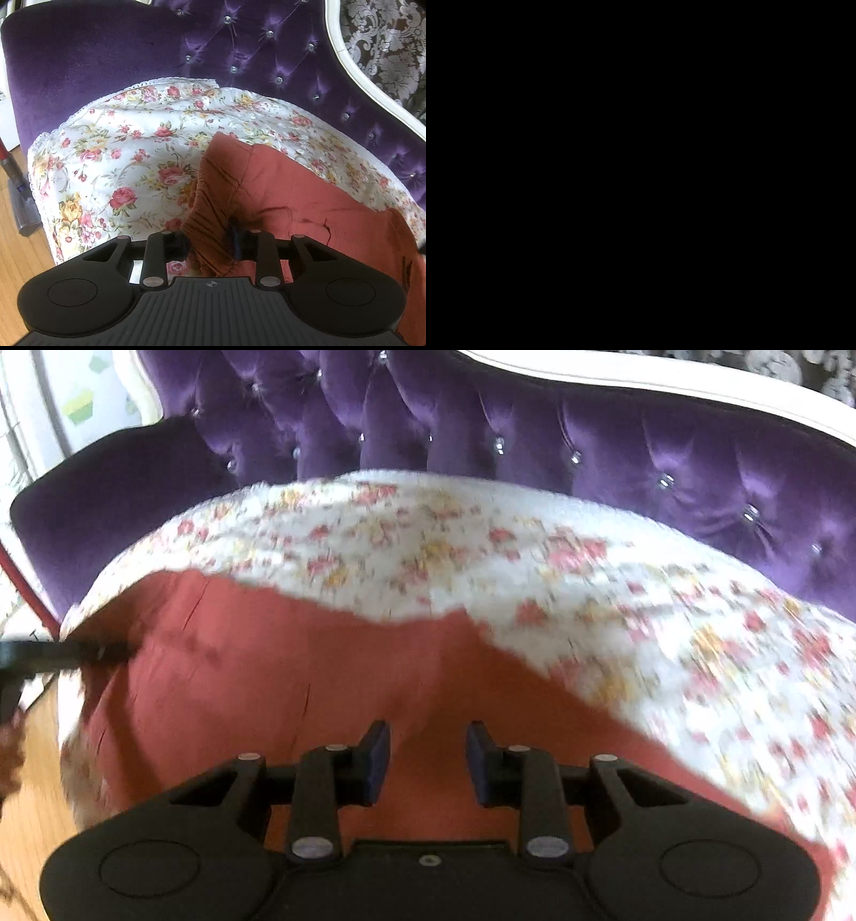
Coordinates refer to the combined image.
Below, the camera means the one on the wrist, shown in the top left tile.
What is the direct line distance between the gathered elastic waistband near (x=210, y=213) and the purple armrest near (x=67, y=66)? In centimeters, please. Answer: ~26.5 centimeters
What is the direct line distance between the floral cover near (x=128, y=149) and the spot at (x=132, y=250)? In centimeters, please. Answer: ~14.3 centimeters
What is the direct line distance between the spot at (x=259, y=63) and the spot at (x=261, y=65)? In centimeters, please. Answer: ~0.5 centimeters
